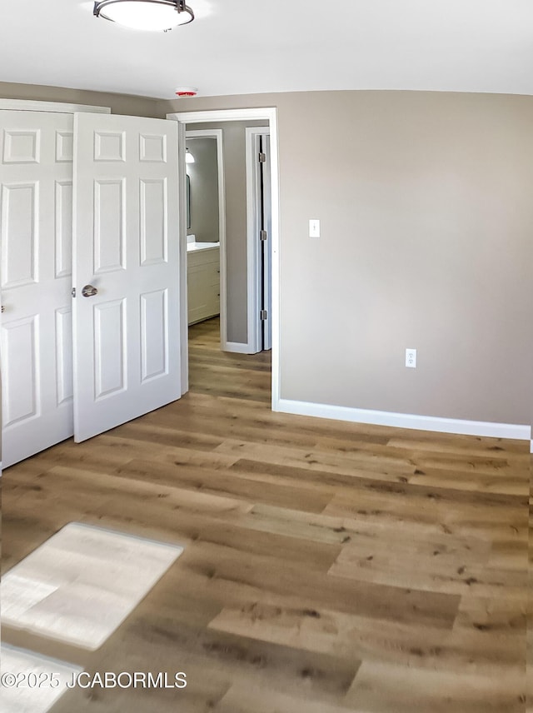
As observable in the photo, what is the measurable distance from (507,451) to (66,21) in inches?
126

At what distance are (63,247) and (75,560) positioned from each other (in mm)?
1931

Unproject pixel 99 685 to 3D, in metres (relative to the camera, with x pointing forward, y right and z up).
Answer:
(2.35, -0.52, -1.03)

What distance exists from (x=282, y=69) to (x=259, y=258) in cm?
287

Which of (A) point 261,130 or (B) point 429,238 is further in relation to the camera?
(A) point 261,130

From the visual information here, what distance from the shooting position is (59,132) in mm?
4160

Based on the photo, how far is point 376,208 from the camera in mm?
4617

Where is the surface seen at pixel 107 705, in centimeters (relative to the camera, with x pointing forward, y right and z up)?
(225, -48, -105)

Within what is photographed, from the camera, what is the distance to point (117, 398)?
15.5ft

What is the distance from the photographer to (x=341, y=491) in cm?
381

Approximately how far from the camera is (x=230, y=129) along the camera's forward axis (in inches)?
256

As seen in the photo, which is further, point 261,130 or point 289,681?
point 261,130

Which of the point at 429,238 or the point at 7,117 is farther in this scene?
the point at 429,238

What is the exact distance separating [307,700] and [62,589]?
3.64 feet

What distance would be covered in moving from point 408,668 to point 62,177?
3150 mm

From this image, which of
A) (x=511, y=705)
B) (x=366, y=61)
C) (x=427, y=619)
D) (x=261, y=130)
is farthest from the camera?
(x=261, y=130)

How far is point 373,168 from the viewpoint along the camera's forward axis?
4582 millimetres

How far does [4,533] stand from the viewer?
3.32m

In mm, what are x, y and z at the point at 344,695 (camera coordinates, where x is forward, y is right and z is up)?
(2285, 237, -1034)

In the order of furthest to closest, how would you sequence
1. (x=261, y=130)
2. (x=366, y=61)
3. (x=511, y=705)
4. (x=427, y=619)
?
(x=261, y=130)
(x=366, y=61)
(x=427, y=619)
(x=511, y=705)

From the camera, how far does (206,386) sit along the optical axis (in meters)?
5.72

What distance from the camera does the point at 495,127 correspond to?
4.28m

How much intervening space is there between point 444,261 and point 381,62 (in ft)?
4.55
